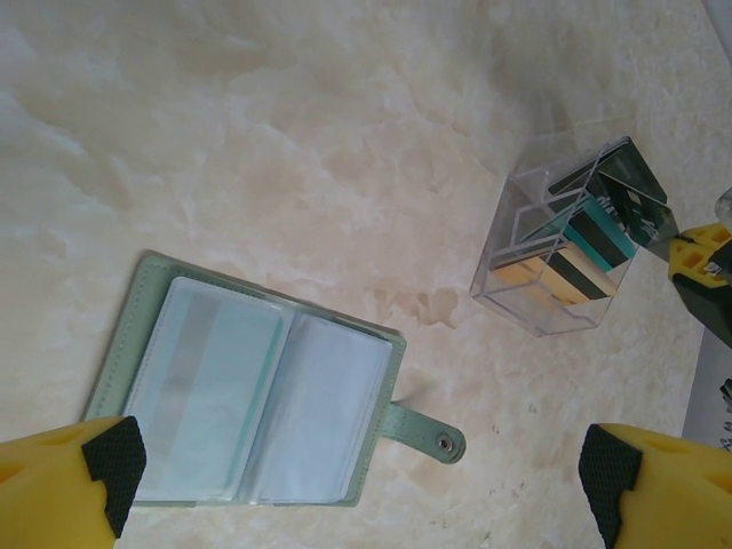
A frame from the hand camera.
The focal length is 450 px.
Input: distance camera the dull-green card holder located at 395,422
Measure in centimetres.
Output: ~28.1 cm
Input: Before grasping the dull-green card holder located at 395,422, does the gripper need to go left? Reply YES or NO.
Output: NO
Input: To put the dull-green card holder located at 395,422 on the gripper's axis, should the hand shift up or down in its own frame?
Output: down
